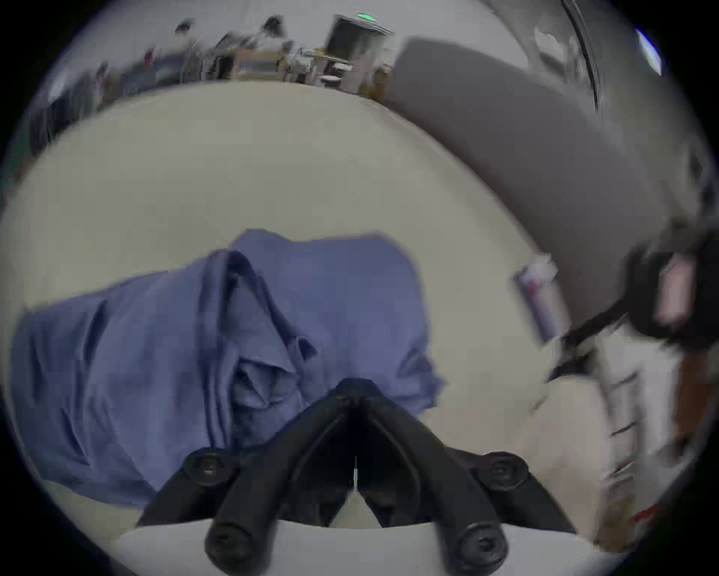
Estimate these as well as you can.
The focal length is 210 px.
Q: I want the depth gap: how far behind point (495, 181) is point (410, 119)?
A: The depth of point (410, 119) minus the depth of point (495, 181) comes out to 22.3 cm.
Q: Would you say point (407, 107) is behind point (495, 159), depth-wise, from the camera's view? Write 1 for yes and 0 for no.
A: 1
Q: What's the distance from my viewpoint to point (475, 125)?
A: The z-distance from the camera to point (475, 125) is 55.8 cm.
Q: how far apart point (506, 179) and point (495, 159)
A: Going straight from point (506, 179) to point (495, 159) covers 8.3 cm.
